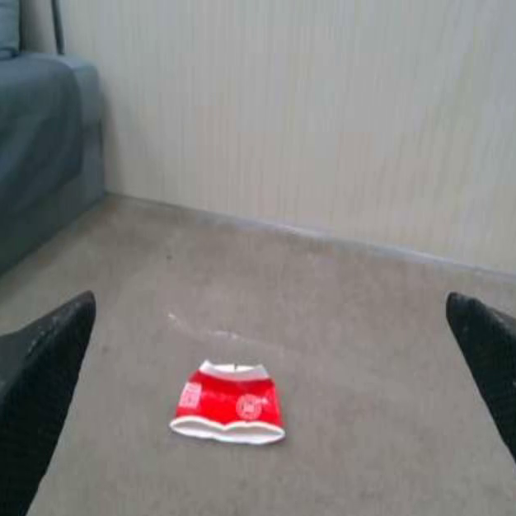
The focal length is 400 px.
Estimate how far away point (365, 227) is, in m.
1.081
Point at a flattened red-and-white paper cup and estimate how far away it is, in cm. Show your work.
Location: (228, 404)
Edge pixels: (180, 398), (280, 406)
Size in pixels = √((280 − 180)² + (406 − 398)²) = 100 px
Physical size ≈ 15.6 cm
Depth = focal length × physical size ÷ size in pixels = 400 × 15.6 ÷ 100 = 62.4 cm
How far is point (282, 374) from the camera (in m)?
0.703
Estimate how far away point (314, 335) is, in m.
0.793
